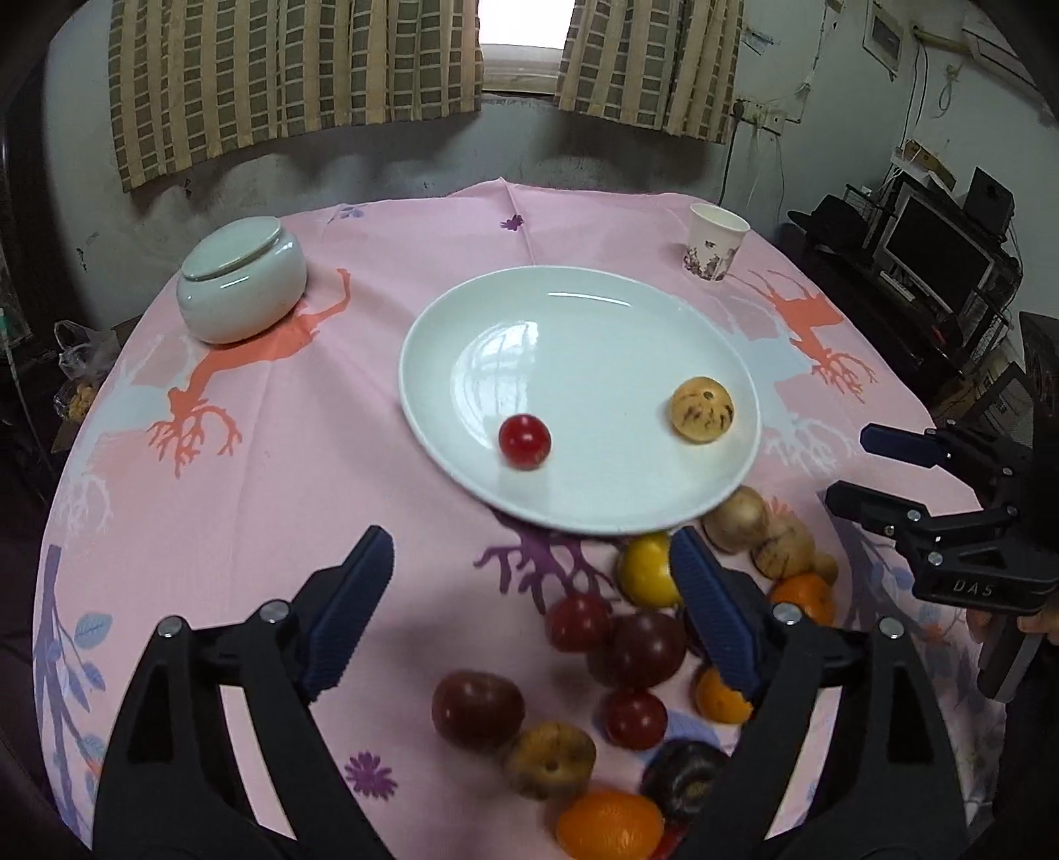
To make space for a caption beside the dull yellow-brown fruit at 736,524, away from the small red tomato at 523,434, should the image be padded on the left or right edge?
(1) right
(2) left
1
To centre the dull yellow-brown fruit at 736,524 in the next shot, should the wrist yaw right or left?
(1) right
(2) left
1
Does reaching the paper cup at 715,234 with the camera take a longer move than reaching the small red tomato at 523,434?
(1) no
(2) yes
2
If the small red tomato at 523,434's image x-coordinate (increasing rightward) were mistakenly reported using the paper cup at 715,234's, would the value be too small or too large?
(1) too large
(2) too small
1
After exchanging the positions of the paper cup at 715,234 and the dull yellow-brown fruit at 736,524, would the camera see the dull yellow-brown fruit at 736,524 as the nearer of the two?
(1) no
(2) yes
1
